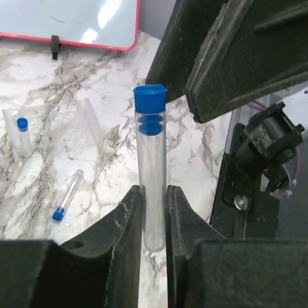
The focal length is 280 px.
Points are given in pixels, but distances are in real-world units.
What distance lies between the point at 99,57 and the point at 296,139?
421 millimetres

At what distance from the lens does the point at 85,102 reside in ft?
1.669

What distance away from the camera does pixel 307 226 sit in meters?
0.501

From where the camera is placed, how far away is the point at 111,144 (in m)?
0.486

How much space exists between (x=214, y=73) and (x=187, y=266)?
0.068 m

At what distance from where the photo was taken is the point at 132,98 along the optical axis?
55.6cm

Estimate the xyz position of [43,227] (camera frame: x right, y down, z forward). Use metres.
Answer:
(-0.151, 0.101, 0.387)

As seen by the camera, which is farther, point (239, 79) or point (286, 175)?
point (286, 175)

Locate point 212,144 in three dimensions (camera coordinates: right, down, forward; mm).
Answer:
(117, -20, 550)

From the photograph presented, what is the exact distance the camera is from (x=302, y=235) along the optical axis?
489 mm

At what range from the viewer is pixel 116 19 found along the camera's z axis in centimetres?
55.9

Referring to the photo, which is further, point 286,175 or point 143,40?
point 143,40

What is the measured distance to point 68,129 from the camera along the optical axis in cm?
47.7

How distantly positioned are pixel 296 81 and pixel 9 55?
0.555 metres

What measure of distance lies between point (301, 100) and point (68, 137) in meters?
0.372

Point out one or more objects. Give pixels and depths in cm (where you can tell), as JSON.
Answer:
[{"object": "short capped tube", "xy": [22, 134], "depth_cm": 38.2}, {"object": "slim capped tube", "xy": [67, 195], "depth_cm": 41.7}, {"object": "clear blue-capped tube", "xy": [151, 148]}]

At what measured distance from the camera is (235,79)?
97 millimetres
